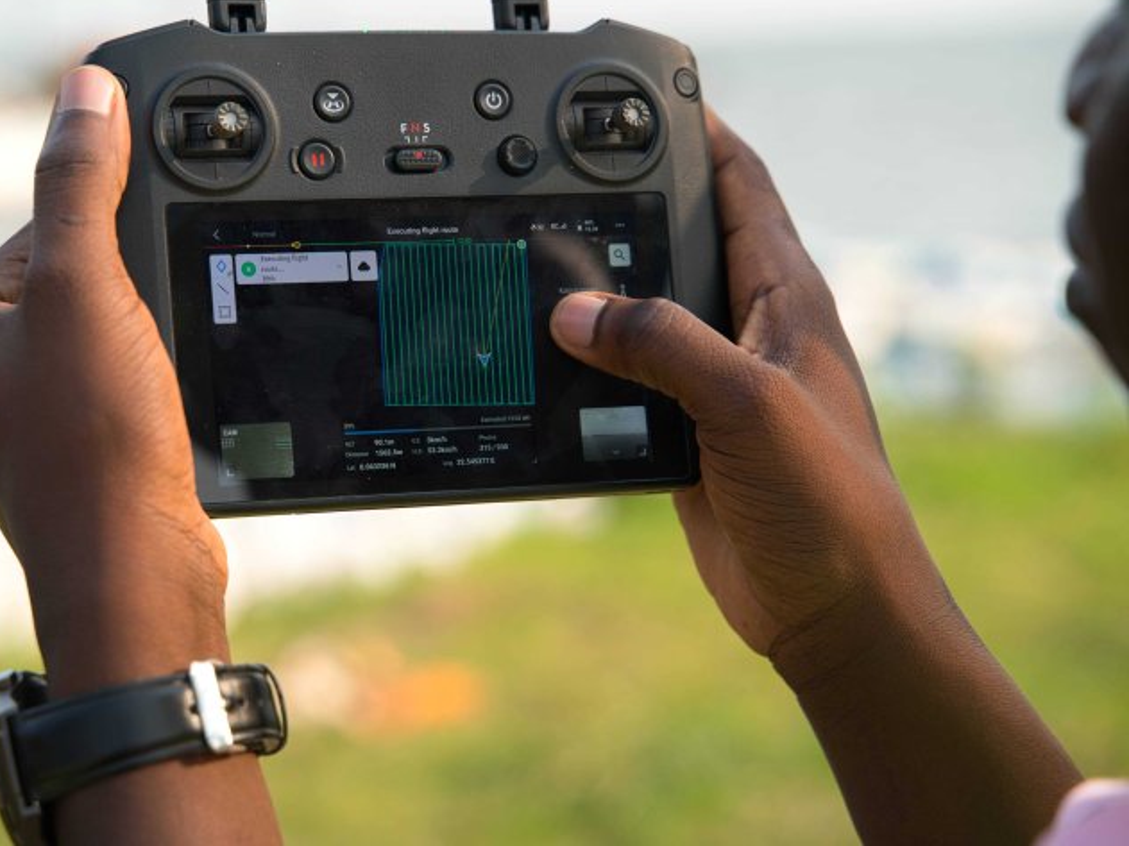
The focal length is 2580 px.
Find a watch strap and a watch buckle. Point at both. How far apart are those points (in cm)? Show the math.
Watch strap: at (140, 728), depth ~ 64.2 cm
Watch buckle: at (212, 707), depth ~ 65.0 cm
Offset across the image ~ 1.8 cm
Depth offset = 65.0 - 64.2 = 0.8 cm
Total distance = sqrt(offset across the image**2 + depth offset**2) = sqrt(1.8**2 + 0.8**2) = 2.0 cm
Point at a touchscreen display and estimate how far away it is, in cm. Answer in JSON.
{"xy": [410, 347], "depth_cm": 78.5}
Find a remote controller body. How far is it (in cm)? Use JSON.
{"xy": [394, 161], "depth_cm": 79.4}
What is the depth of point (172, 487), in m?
0.694
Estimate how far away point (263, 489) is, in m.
0.770
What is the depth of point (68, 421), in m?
0.680
